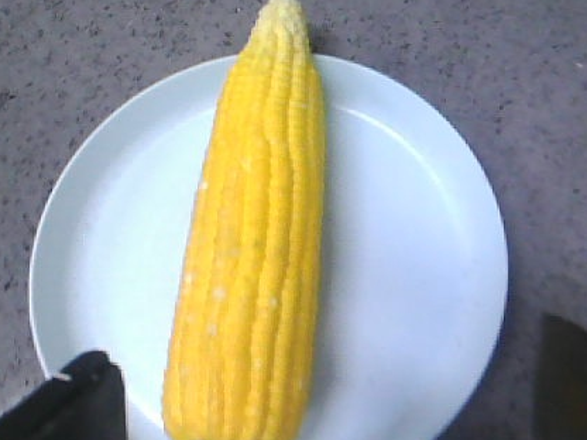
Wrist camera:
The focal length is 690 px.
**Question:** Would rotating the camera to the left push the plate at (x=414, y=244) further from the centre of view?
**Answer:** Yes.

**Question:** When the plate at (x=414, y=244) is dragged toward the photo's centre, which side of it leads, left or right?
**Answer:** Left.

